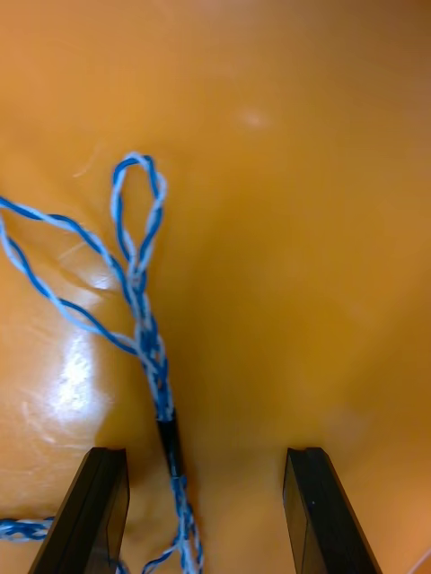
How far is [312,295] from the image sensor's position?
8.4 cm

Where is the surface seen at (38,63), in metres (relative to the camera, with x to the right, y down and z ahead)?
(-0.034, -0.045, 0.071)

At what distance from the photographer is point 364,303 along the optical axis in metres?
0.08

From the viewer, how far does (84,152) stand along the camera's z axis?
0.249 feet

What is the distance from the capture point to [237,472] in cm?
10.2

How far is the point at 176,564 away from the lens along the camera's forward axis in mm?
116

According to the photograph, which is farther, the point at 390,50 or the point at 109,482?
the point at 109,482

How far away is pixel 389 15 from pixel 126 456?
12.1 centimetres

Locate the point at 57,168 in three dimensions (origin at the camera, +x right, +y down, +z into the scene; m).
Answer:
(-0.033, -0.026, 0.077)

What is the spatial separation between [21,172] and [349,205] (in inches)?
2.85

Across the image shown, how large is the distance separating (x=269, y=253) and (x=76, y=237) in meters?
0.04

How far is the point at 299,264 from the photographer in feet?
0.27

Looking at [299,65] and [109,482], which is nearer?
[299,65]

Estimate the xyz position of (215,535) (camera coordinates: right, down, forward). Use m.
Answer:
(0.002, 0.079, 0.111)

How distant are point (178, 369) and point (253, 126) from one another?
0.06m

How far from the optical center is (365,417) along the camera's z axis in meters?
0.09

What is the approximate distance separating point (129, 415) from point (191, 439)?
0.02 metres

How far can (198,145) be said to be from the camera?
7.5 cm

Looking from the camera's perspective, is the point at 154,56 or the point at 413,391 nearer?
the point at 154,56

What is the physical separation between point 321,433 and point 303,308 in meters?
0.04

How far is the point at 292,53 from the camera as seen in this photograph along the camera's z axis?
0.07 m
